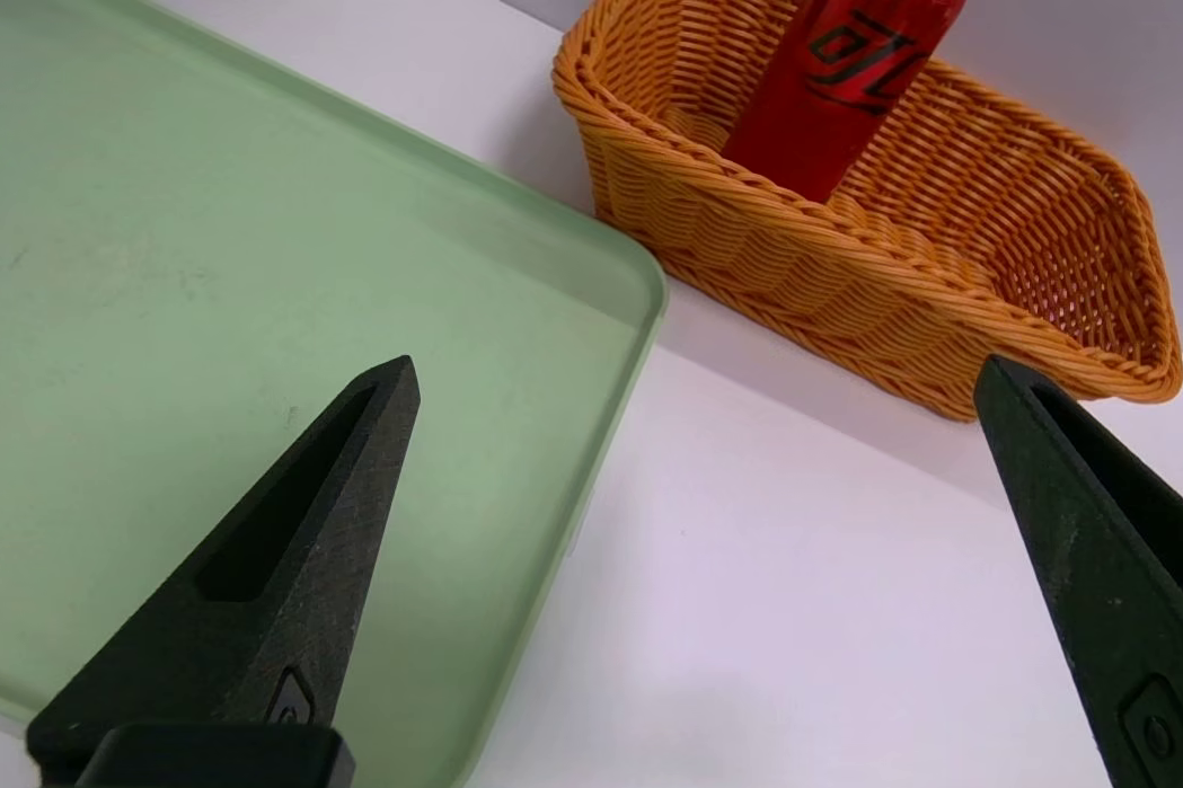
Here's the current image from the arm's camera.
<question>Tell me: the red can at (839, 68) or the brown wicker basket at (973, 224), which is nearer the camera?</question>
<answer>red can</answer>
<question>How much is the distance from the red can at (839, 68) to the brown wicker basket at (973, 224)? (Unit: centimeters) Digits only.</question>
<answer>19.2</answer>
